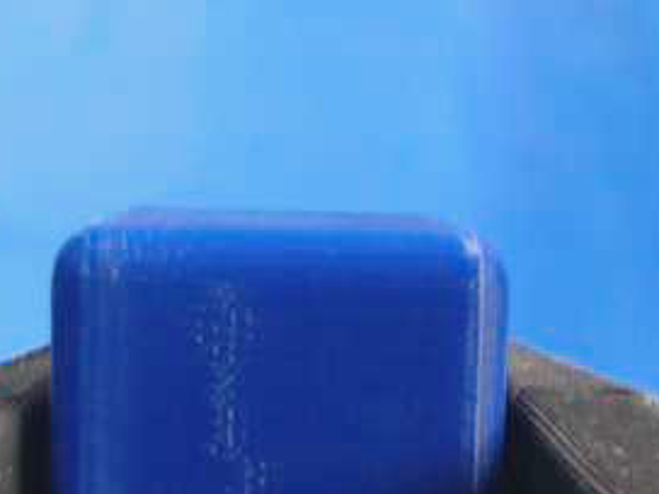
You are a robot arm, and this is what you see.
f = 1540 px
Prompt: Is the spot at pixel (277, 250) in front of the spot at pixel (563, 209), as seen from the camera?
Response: Yes

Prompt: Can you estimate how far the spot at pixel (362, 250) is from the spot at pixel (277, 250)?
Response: Just about 0.3 inches.

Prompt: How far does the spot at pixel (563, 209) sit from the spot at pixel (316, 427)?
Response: Somewhere around 14.1 inches.

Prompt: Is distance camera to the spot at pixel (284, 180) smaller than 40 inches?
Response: Yes

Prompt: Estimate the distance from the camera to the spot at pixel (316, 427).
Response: Depth: 5.0 inches.

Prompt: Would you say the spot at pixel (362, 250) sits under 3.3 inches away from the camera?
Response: No

